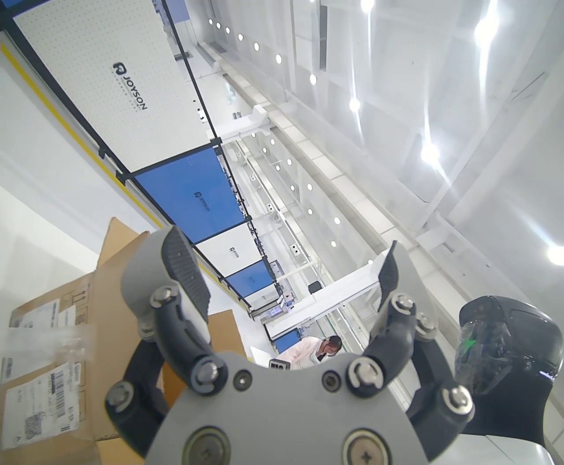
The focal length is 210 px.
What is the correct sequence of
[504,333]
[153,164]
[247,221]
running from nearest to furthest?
[504,333], [153,164], [247,221]

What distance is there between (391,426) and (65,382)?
1.169 feet

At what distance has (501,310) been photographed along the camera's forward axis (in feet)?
1.262

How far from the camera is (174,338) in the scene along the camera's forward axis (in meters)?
0.068

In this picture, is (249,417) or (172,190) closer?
(249,417)

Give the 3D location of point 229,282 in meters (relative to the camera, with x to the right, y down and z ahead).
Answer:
(-1.249, 1.081, 4.468)

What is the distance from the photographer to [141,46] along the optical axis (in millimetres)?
1542

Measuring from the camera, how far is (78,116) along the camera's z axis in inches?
65.99

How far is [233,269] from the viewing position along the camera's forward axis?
4.269m

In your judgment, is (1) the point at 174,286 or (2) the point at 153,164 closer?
(1) the point at 174,286

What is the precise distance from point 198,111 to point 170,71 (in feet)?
1.475

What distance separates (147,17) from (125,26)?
0.174m

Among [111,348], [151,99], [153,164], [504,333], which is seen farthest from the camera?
[153,164]

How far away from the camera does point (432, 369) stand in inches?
2.70

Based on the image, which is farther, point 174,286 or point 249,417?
point 174,286

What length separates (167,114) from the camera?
6.443 feet

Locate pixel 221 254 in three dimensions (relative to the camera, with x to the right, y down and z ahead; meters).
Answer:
(-1.201, 0.398, 3.790)

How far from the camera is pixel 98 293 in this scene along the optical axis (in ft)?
0.924

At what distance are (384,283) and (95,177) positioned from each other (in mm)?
2481

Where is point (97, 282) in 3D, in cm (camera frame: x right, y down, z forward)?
(-28.2, 7.3, 29.6)

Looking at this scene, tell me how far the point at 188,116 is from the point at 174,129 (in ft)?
0.654

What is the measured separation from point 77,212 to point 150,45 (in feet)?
4.644

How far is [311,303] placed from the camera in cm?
561.9
